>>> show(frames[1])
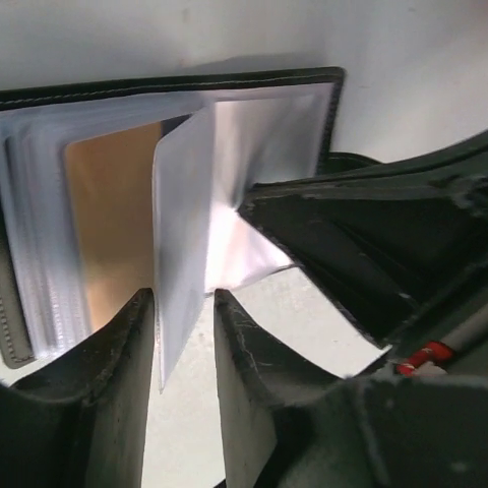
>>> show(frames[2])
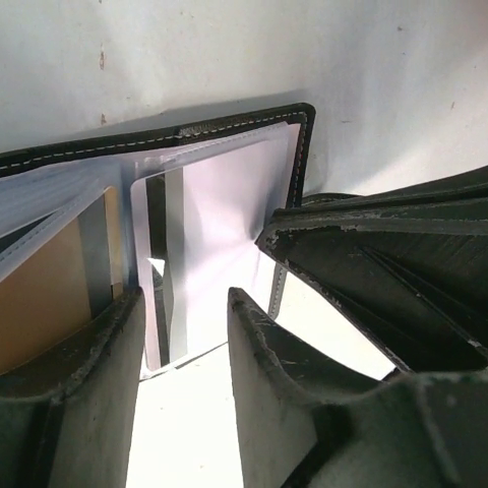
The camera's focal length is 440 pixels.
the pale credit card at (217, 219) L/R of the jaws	right
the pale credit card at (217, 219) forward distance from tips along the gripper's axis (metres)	0.02
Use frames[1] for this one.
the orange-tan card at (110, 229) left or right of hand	left
